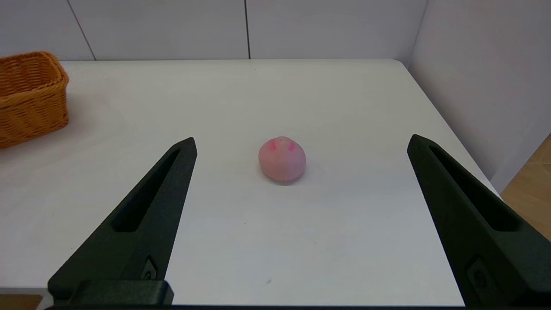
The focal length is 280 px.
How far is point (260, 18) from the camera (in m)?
0.620
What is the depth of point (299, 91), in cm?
55.8
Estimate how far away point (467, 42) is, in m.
0.455
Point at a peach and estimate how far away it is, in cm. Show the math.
Pixel: (281, 158)
Edges: (260, 166), (305, 155)
Span in pixels = √((305 - 260)² + (166 - 155)²) = 46 px
Actual span ≈ 5.9 cm
Distance from the camera = focal length × actual span / span in pixels = 280 × 5.9 / 46 = 35.9 cm
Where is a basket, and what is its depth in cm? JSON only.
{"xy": [30, 94], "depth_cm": 41.0}
